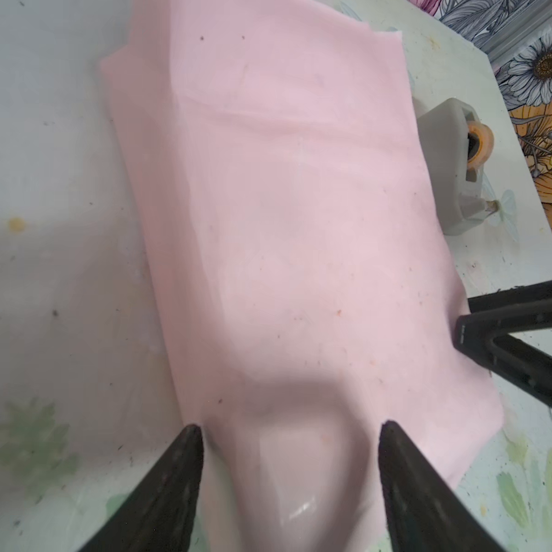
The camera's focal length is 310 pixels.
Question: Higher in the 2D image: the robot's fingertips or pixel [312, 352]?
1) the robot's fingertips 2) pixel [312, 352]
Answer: 2

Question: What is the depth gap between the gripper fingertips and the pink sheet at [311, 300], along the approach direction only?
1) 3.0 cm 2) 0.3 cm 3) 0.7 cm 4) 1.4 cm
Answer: 1

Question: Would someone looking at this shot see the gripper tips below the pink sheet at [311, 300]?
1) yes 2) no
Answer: 1

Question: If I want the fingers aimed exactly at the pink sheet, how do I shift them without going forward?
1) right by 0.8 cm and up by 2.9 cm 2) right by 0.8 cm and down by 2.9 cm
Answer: 1

